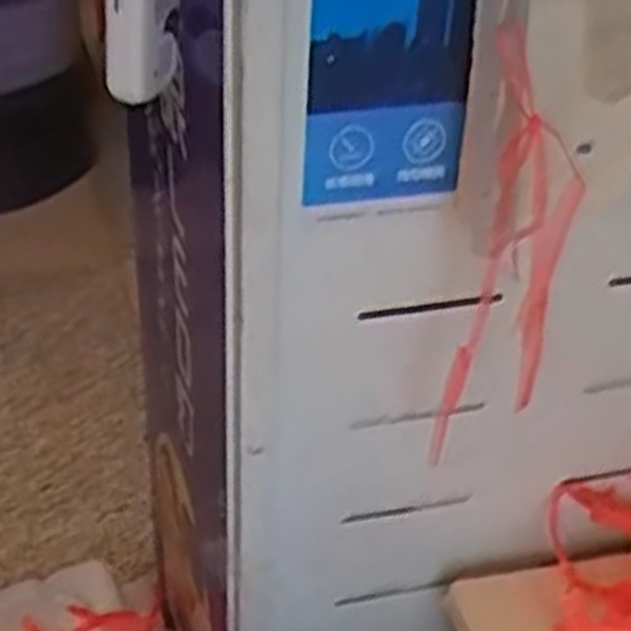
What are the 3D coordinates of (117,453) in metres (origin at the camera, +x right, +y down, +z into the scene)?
(-0.252, 0.176, 1.377)

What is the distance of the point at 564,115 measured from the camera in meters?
0.591

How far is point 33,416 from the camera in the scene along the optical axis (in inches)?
58.13

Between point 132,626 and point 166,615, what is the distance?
64mm

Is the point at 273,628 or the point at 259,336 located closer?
the point at 259,336

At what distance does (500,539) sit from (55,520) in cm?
71.1

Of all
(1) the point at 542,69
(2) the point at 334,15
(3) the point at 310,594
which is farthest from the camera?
(3) the point at 310,594

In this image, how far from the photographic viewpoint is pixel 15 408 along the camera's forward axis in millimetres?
1486

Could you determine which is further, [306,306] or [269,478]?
[269,478]

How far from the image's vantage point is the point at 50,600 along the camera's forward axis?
0.992m

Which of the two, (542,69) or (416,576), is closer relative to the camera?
(542,69)

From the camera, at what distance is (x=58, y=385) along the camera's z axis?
153.8 cm

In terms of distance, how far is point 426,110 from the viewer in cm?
55.7

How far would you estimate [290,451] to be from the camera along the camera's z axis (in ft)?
2.131

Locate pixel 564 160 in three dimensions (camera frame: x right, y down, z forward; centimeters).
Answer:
(11.3, -7.0, 51.0)

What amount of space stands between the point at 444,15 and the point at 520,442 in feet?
0.960

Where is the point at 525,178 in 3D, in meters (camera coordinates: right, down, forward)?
(0.097, -0.063, 0.515)

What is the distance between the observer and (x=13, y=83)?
1858 mm

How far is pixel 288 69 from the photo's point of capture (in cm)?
52.4

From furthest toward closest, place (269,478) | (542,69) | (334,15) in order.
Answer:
(269,478), (542,69), (334,15)

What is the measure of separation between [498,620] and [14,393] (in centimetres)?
97.9

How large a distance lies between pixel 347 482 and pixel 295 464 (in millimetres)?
45

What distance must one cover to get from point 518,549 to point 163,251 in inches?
12.74
